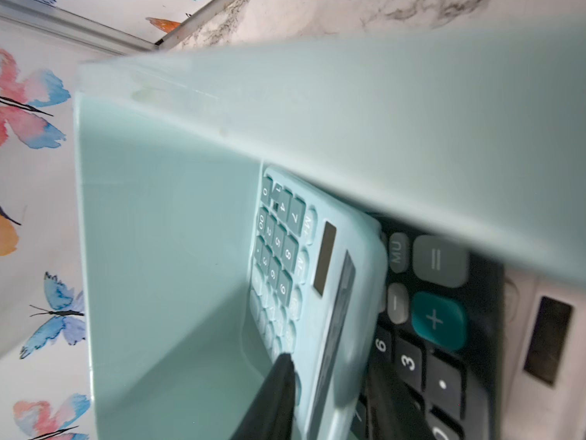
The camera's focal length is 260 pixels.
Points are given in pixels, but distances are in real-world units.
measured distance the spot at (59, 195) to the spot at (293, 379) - 55.5cm.
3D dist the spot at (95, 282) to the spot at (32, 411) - 58.4cm.
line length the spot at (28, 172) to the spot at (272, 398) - 56.4cm.
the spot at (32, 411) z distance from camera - 51.8cm.
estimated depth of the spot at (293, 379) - 9.2cm.
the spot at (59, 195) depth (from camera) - 48.3cm.
